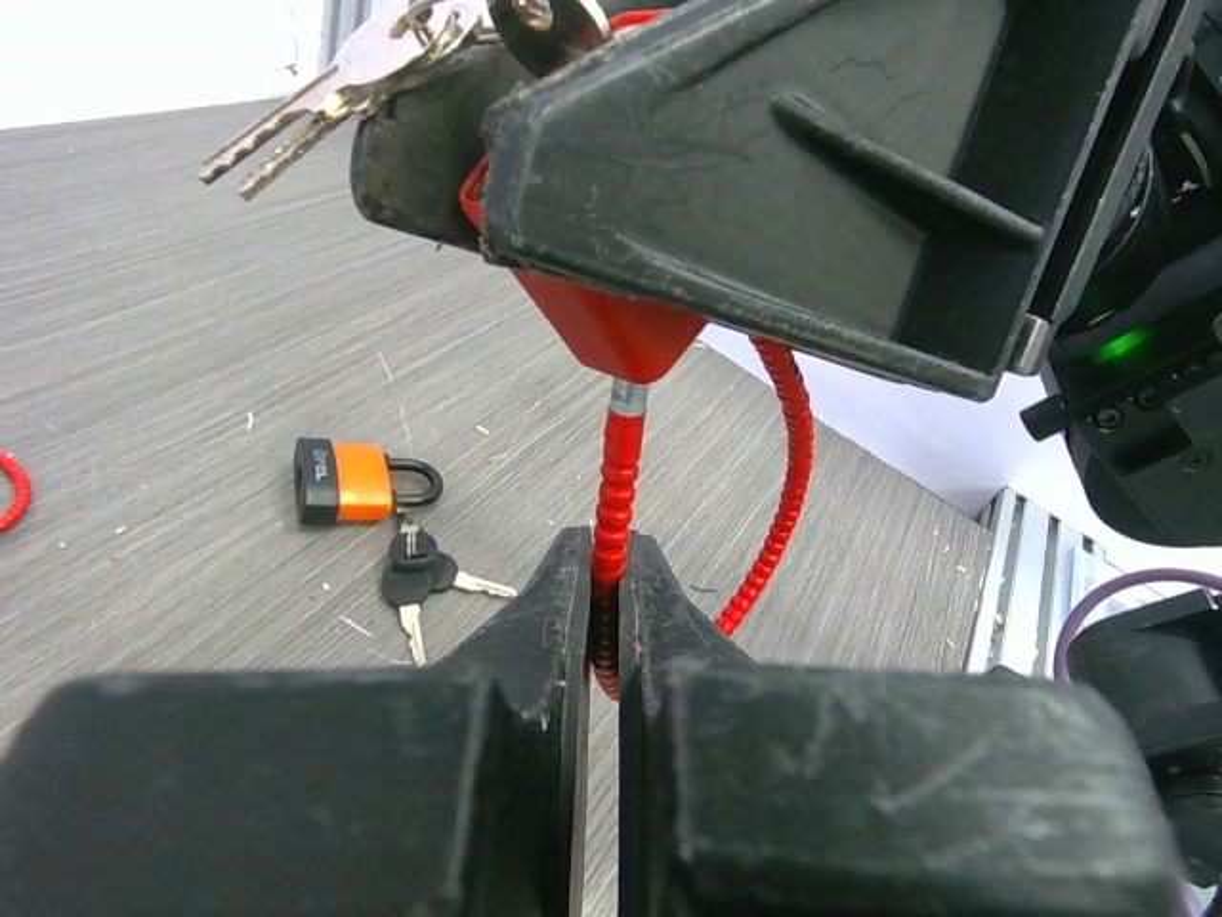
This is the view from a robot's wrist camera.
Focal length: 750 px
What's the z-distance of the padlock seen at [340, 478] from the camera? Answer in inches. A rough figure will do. ~14 in.
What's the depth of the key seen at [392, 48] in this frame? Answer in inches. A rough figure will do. ~3 in.
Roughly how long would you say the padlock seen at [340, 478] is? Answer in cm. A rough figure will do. ~7 cm.
